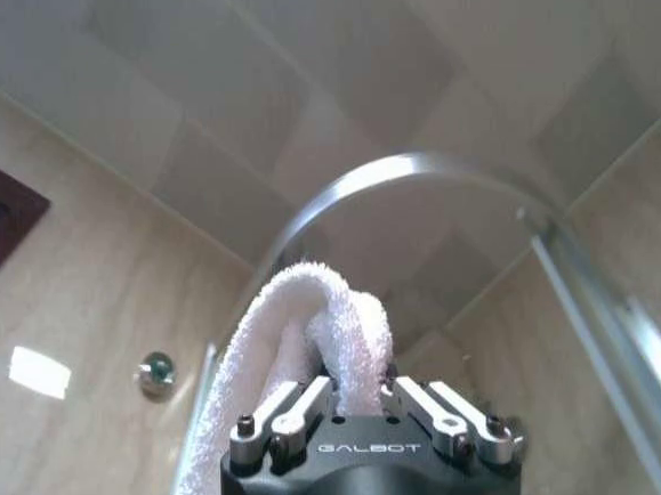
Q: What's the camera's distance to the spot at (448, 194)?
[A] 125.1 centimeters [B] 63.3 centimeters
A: [A]
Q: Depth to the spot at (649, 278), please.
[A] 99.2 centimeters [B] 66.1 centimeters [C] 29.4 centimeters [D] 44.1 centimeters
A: [A]
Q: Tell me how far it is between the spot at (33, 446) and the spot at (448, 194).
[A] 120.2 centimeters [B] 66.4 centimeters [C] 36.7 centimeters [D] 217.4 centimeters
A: [A]
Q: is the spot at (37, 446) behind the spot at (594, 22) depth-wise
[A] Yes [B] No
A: [B]
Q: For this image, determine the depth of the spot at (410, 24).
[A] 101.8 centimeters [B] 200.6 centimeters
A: [A]
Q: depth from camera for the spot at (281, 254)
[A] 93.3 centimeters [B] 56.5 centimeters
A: [A]
